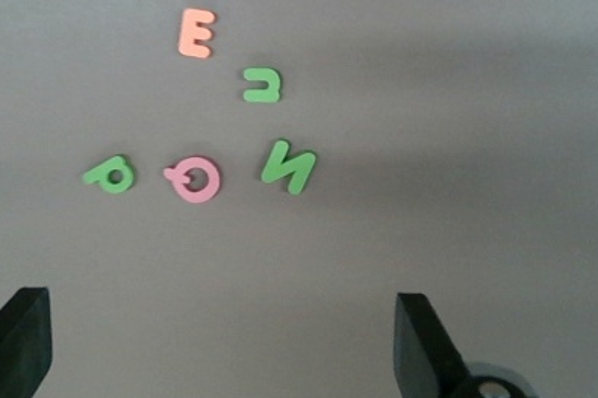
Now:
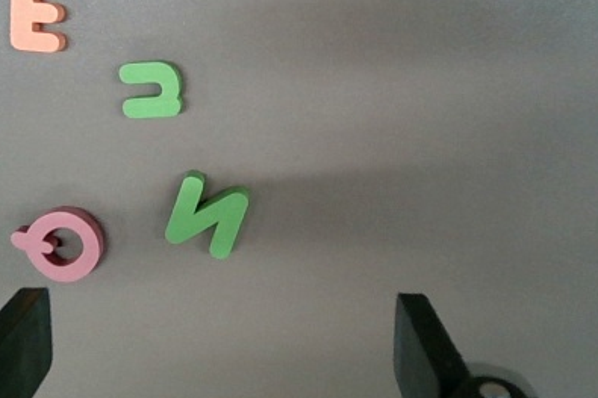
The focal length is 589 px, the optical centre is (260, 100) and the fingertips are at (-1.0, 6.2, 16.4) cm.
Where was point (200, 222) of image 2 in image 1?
[284, 170]
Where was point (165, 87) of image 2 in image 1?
[271, 84]
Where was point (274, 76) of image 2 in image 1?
[339, 83]
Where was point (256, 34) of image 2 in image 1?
[330, 56]
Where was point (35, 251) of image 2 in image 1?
[178, 182]
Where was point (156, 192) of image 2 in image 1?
[257, 149]
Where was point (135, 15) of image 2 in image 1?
[255, 39]
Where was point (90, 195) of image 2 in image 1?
[214, 149]
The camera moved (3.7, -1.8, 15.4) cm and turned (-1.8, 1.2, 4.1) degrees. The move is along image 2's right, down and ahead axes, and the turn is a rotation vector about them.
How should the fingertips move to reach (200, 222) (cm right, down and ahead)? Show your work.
Match in image 1: (284, 170)
Lens distortion: small
Without the rotation = (284, 170) rotated by (1.8, -1.2, -4.1) degrees = (276, 150)
Shift in x = 276 − 200 = 76 px
Pixels from centre = 276 − 260 = 16 px
Depth = (focal length × move right − pixels from centre × move ahead) ÷ shift = (589 × 3.7 − 16 × 15.4) ÷ 76 = (2179.3 − 246.4) ÷ 76 = 1932.9 ÷ 76 = 25.4 cm
Right of the camera = (x − centre x) × depth ÷ focal length = (200 − 260) × 25.4 ÷ 589 = -2.6 cm
Down from the camera = (y − centre y) × depth ÷ focal length = (222 − 100) × 25.4 ÷ 589 = 5.3 cm
Offset = (right, down, depth) − fingertips = (-2.6, 5.3, 25.4) − (-1.0, 6.2, 16.4) = (-1.6, -0.9, 9.0) cm
Would closing now pinch that exact spot? no
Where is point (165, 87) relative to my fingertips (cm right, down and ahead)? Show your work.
Match in image 1: (271, 84)
Lens distortion: small
Without the rotation = (271, 84) rotated by (1.8, -1.2, -4.1) degrees = (257, 65)
Shift in x = 257 − 165 = 92 px
Pixels from centre = 257 − 260 = -3 px
Depth = (focal length × move right − pixels from centre × move ahead) ÷ shift = (589 × 3.7 − (-3) × 15.4) ÷ 92 = (2179.3 − (-46.2)) ÷ 92 = 2225.5 ÷ 92 = 24.2 cm
Right of the camera = (x − centre x) × depth ÷ focal length = (165 − 260) × 24.2 ÷ 589 = -3.9 cm
Down from the camera = (y − centre y) × depth ÷ focal length = (87 − 100) × 24.2 ÷ 589 = -0.5 cm
Offset = (right, down, depth) − fingertips = (-3.9, -0.5, 24.2) − (-1.0, 6.2, 16.4) = (-2.9, -6.7, 7.8) cm
Would closing now pinch that exact spot? no
